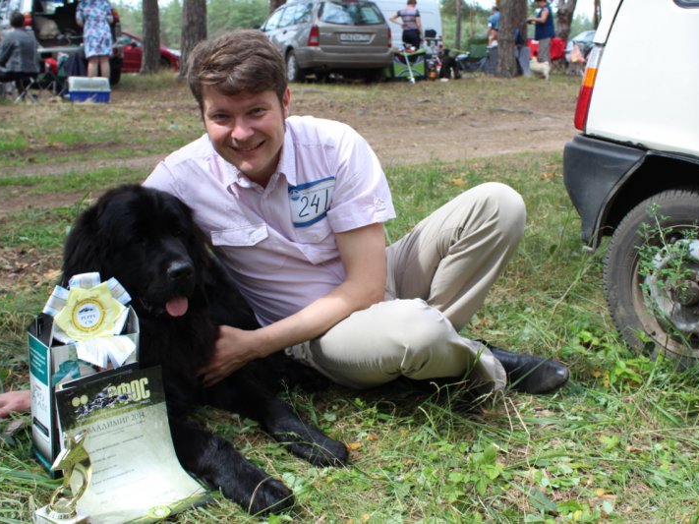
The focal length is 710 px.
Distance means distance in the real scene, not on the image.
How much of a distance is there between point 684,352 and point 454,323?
89 centimetres

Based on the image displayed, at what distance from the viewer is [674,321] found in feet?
9.07

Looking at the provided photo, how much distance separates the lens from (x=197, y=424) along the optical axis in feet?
7.91

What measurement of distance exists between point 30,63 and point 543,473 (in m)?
12.3

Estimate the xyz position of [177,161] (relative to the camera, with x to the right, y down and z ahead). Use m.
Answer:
(-0.64, -0.38, 2.69)

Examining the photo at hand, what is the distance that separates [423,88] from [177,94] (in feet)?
15.9

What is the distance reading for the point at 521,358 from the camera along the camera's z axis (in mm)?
2869

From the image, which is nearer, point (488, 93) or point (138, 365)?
point (138, 365)

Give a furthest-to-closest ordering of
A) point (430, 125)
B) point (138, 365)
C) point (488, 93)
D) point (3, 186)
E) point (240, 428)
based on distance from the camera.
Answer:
point (488, 93)
point (430, 125)
point (3, 186)
point (240, 428)
point (138, 365)

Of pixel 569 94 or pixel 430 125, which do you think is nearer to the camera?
pixel 430 125

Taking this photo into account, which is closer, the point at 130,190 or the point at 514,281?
the point at 130,190

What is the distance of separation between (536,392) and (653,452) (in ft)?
1.75

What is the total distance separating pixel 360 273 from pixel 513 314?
1178 mm

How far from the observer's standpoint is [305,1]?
15.6m

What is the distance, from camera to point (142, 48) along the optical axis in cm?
1985

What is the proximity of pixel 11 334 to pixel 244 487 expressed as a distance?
5.42 feet

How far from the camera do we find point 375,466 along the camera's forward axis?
92.8 inches

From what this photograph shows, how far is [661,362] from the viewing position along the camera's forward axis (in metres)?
2.78

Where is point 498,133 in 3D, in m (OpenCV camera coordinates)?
(2.09, -1.80, 9.91)

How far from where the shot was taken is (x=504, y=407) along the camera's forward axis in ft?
8.73

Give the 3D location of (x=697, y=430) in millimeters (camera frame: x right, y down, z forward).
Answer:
(1220, 589, 2471)

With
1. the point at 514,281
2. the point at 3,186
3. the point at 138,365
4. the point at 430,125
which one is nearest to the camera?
the point at 138,365

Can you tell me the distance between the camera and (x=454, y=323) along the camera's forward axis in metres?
2.85
